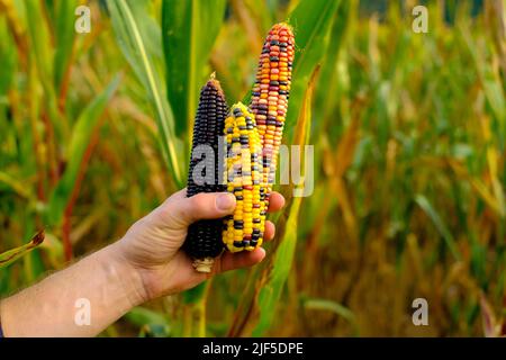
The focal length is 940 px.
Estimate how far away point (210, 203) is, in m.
0.838
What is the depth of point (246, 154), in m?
0.834
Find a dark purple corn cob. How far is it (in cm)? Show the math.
Position in the image: (204, 163)
Opposite edges: (201, 271), (213, 75)
Apparent span = sqrt((213 - 201)^2 + (271 - 75)^2) = 196 px
Physical span: about 18.0 cm
Depth = focal length * physical span / apparent span = 940 * 18.0 / 196 = 86.3 cm
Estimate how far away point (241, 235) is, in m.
0.858
